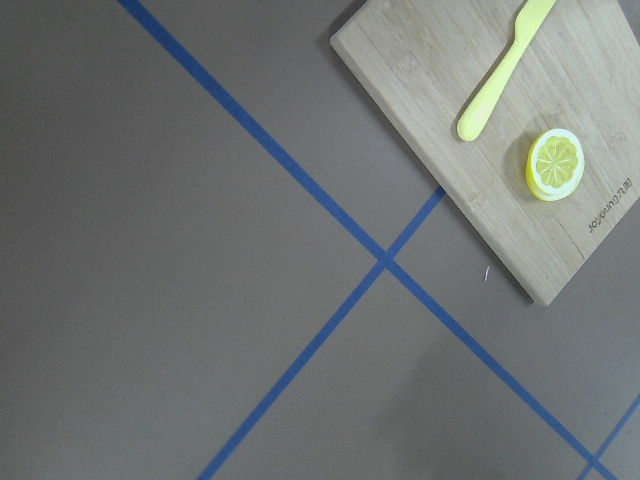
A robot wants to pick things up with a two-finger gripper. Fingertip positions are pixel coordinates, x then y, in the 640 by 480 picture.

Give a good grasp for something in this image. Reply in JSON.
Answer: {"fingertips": [[539, 210], [549, 117]]}

